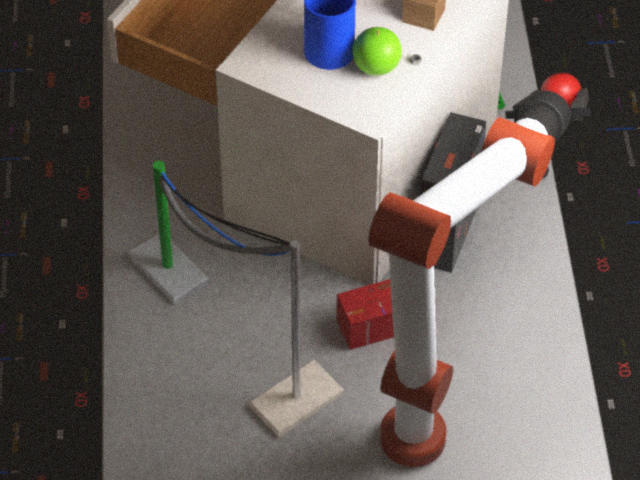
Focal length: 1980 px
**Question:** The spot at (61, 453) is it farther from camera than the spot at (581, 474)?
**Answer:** Yep.

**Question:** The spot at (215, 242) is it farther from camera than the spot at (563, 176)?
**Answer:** Nope.

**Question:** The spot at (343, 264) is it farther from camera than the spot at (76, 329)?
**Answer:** Nope.

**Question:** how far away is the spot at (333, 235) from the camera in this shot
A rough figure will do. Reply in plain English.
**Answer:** 3.2m or so.

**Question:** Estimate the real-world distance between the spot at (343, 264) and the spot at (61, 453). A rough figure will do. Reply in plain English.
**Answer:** Approximately 0.9m.

